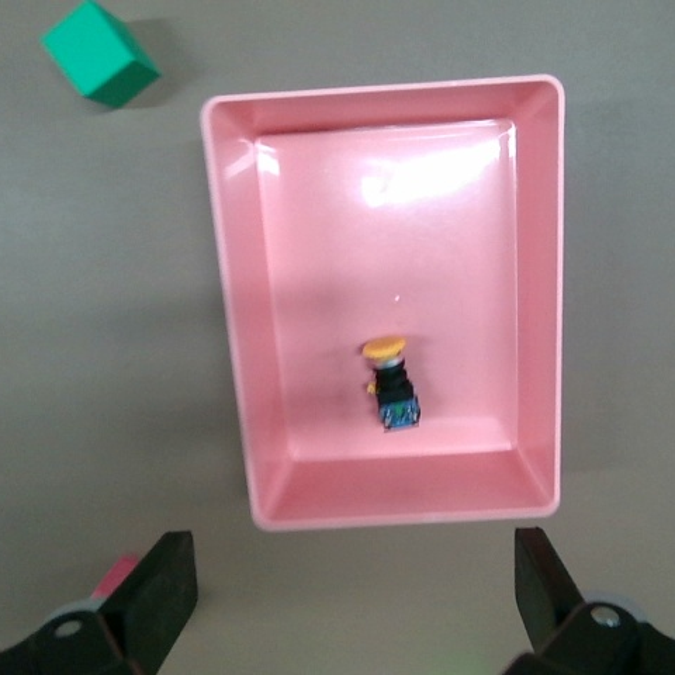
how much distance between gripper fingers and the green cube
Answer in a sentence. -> The separation between the fingertips and the green cube measures 41.1 cm.
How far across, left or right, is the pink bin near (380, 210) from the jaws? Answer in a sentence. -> Measured left/right from the fingertips, the pink bin sits 0.5 cm to the right.
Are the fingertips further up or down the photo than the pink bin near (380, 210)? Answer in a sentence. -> The fingertips are further down in the photo.
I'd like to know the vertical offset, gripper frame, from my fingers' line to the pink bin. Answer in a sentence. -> Viewed through the wrist-mounted camera, the pink bin is displaced vertically from the gripper's boresight by 13.5 cm up.
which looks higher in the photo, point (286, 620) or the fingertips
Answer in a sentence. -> In the photo, the fingertips appear higher than point (286, 620).
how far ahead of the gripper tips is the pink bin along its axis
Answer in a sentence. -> The axial distance from the jaws to the pink bin is 32.0 cm.
